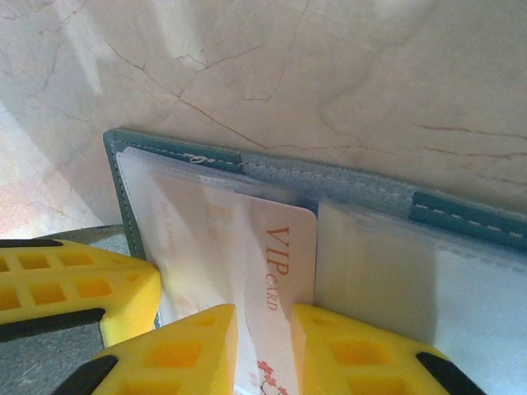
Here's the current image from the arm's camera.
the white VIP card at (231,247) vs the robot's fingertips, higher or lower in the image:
Higher.
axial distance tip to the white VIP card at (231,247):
0.01 m.
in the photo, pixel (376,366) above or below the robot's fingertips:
Below.
